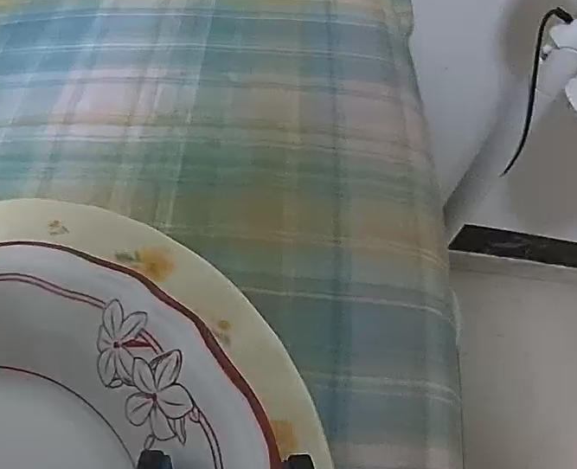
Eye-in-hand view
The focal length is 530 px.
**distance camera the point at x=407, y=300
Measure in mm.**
199 mm

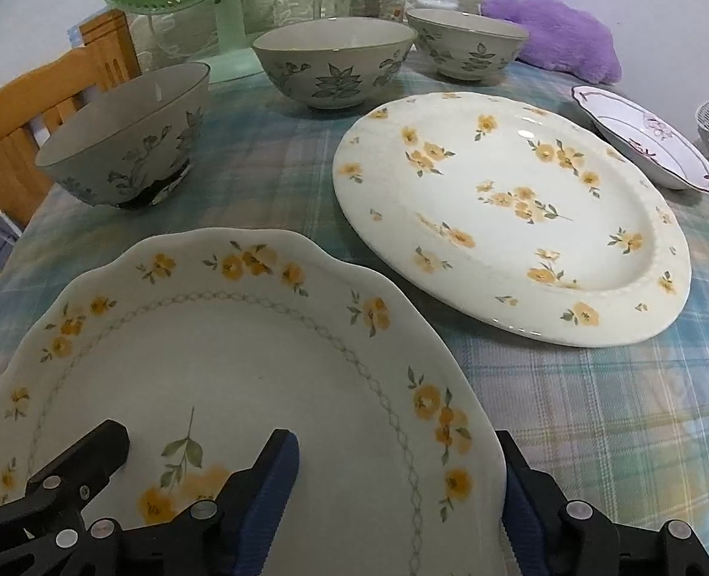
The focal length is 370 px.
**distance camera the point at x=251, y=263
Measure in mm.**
140 mm

